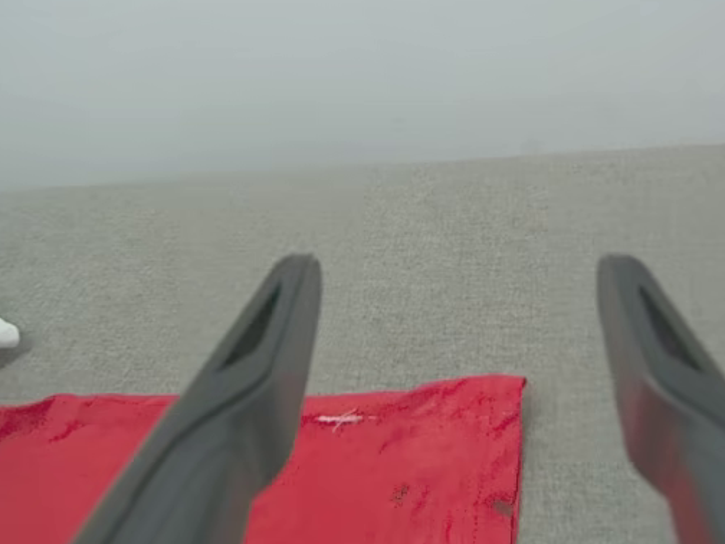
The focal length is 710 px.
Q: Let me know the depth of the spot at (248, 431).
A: Relative to the camera, the spot at (248, 431) sits at a depth of 8.2 cm.
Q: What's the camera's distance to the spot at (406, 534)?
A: Looking through the camera, the spot at (406, 534) is about 25.9 cm away.
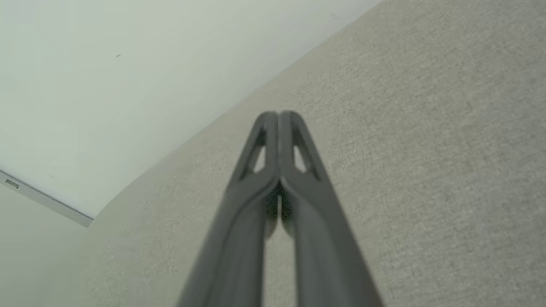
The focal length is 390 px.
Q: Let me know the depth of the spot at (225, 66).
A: Relative to the camera, the spot at (225, 66) sits at a depth of 74.9 cm.
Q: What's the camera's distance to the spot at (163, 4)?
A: Looking through the camera, the spot at (163, 4) is about 66.6 cm away.
